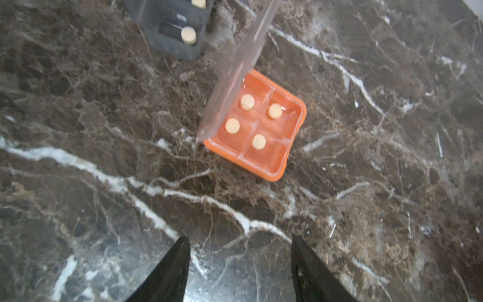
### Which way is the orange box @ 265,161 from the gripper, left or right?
right

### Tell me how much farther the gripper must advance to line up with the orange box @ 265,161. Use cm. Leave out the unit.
5.1

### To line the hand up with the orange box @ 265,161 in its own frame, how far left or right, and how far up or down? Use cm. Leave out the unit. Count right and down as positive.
[2.0, -2.2]

